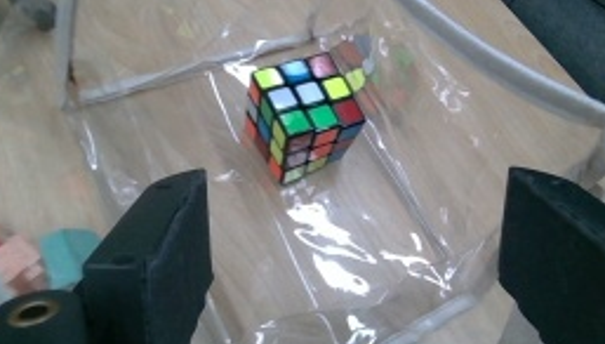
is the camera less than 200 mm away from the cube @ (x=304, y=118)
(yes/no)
no
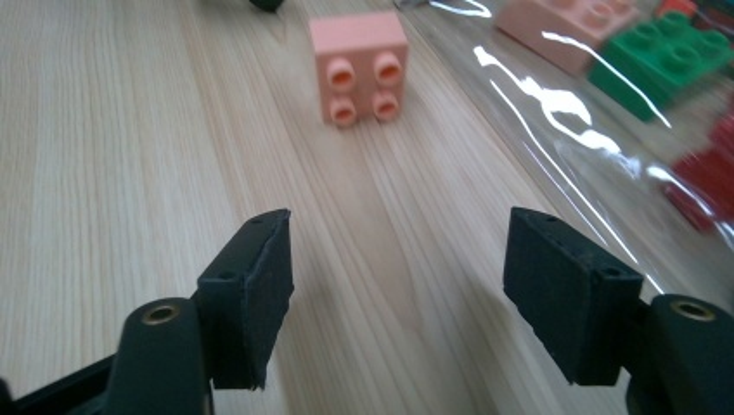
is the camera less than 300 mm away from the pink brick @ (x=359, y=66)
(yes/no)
yes
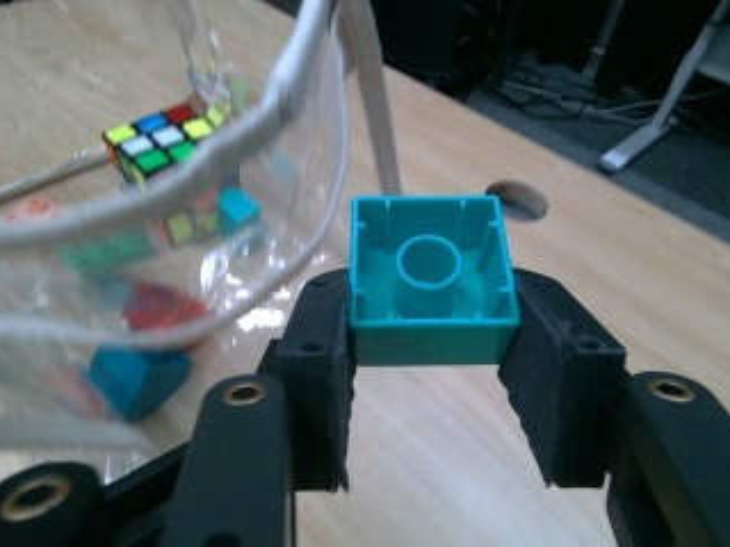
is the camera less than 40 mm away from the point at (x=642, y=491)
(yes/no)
no
